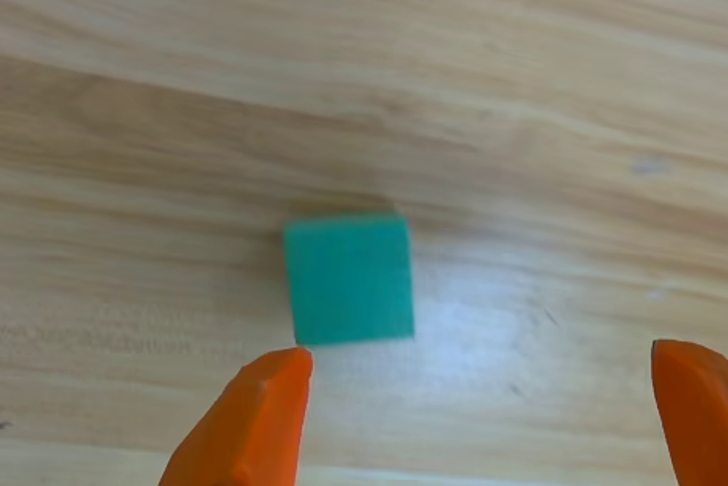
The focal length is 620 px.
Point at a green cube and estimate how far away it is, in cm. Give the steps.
Position in the image: (346, 261)
Edges: (344, 218), (355, 340)
Span in the image = sqrt((355 - 344)^2 + (340 - 218)^2) = 122 px
Physical span ≈ 4.0 cm
Distance from the camera = focal length * physical span / span in the image = 620 * 4.0 / 122 = 20.3 cm
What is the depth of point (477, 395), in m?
0.265
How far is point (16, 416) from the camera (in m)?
0.236
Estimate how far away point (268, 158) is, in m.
0.226
